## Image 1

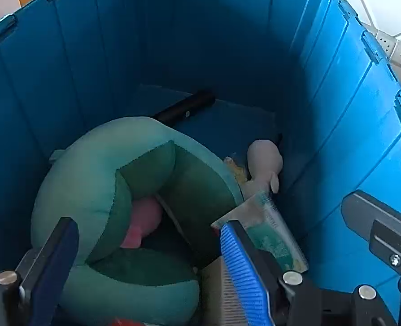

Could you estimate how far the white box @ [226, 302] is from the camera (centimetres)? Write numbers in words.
twenty-eight centimetres
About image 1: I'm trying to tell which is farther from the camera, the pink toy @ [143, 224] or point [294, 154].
point [294, 154]
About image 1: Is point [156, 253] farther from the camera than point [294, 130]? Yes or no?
no
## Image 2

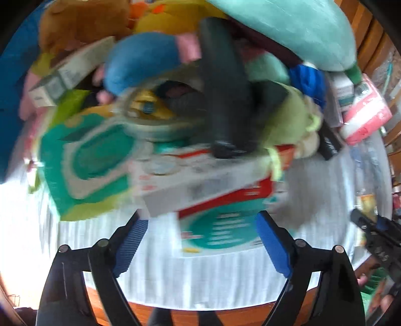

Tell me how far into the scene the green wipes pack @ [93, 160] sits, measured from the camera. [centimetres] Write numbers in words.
twelve centimetres
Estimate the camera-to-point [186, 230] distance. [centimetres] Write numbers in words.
eleven centimetres
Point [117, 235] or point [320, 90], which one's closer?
point [117, 235]
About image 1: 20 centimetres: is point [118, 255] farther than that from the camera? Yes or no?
yes
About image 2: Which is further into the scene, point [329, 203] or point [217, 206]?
point [329, 203]
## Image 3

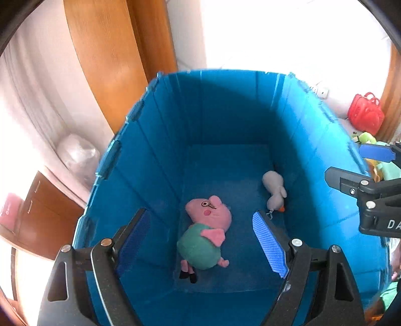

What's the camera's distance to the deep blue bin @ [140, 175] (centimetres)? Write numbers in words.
twenty-five centimetres
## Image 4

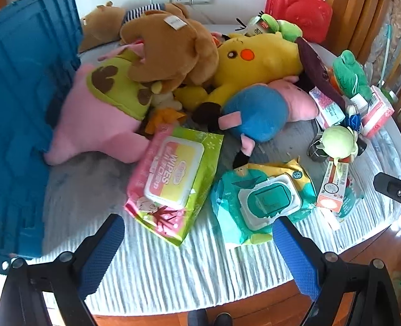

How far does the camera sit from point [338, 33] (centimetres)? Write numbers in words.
sixty-six centimetres
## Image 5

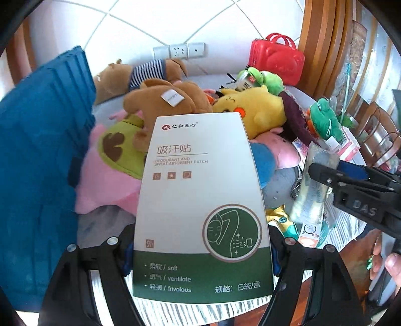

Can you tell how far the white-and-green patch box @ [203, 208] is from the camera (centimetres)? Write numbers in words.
eight centimetres
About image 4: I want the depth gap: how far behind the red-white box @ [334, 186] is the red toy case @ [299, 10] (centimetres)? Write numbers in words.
twenty-eight centimetres
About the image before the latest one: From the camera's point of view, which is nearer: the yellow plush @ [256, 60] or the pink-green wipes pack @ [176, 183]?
the pink-green wipes pack
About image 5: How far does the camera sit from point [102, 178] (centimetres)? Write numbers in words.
twenty-three centimetres
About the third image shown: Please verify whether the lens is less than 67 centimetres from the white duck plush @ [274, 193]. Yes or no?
yes
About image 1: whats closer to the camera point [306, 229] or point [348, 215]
point [348, 215]
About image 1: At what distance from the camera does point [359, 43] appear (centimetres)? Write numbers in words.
twenty-seven centimetres
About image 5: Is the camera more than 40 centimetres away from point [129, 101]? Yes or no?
no
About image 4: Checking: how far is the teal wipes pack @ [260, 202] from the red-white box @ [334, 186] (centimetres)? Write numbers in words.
twelve centimetres
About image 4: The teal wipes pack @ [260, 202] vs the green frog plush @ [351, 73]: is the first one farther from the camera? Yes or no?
no
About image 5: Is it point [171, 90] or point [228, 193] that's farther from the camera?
point [171, 90]
